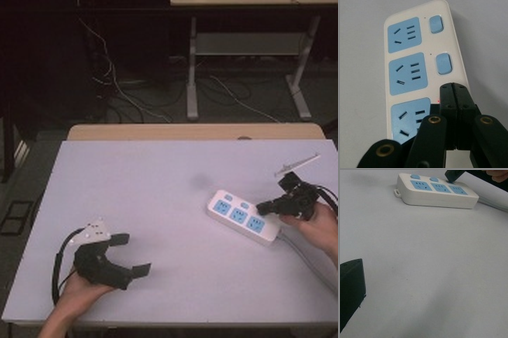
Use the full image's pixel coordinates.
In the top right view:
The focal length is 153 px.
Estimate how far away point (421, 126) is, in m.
0.066
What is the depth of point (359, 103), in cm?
17.0
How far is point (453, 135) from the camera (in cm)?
7.6
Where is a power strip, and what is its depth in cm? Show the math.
Location: (407, 63)
Opposite edges: (386, 73), (464, 69)
Span in pixels = √((464 - 386)² + (73 - 69)²) = 78 px
Physical span ≈ 7.0 cm
Depth = focal length × physical span / span in pixels = 153 × 7.0 / 78 = 13.7 cm
